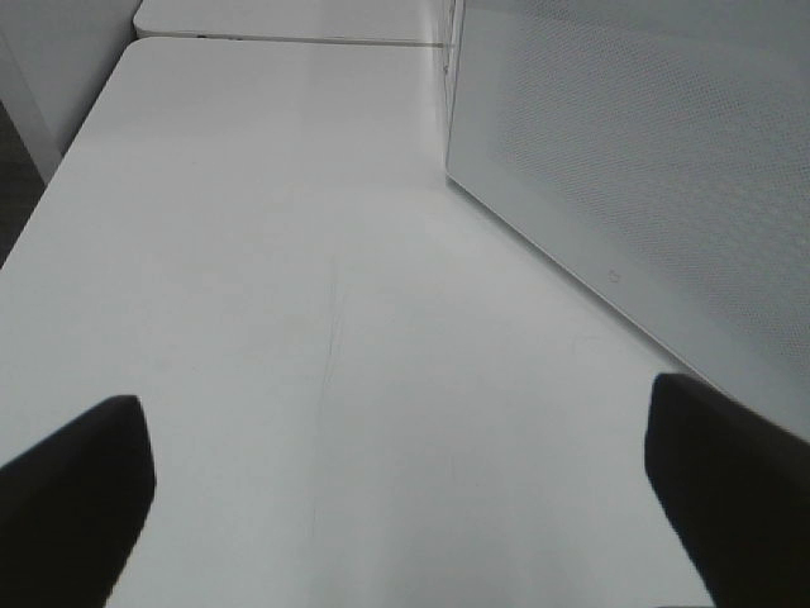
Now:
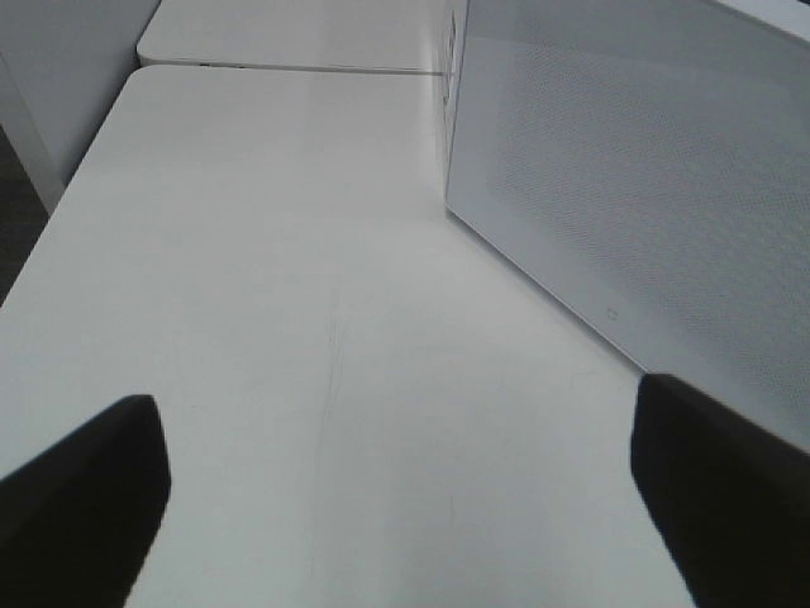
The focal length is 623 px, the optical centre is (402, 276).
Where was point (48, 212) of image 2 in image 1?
[44, 182]
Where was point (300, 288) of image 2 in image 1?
[300, 256]
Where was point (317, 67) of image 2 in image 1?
[315, 39]
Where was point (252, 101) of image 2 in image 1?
[250, 73]
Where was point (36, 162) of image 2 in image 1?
[33, 132]
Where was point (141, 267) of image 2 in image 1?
[139, 235]
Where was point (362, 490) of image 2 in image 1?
[363, 452]
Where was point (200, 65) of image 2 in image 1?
[198, 37]
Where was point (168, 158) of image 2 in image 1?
[166, 129]
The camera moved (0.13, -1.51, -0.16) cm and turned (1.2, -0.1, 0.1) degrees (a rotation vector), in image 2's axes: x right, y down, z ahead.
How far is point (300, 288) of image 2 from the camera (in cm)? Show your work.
Same point in image 1: (300, 256)
Lens distortion: small
Without the rotation = (300, 256) rotated by (-1.2, 0.1, -0.1) degrees = (301, 269)
Parallax in y = 269 - 288 = -19 px
Pixels from centre = 269 - 276 = -7 px
Depth = (focal length · move down - pixels from centre · move ahead) / parallax = (623 · (-1.51) - (-7) · (-0.16)) / (-19) = (-940.73 - 1.12) / (-19) = -941.85 / (-19) = 49.6 cm
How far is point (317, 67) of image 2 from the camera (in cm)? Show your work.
Same point in image 1: (315, 39)
Lens distortion: small
Without the rotation = (315, 39) rotated by (-1.2, 0.1, -0.1) degrees = (316, 54)
Parallax in y = 54 - 67 = -13 px
Pixels from centre = 54 - 276 = -222 px
Depth = (focal length · move down - pixels from centre · move ahead) / parallax = (623 · (-1.51) - (-222) · (-0.16)) / (-13) = (-940.73 - 35.52) / (-13) = -976.25 / (-13) = 75.1 cm
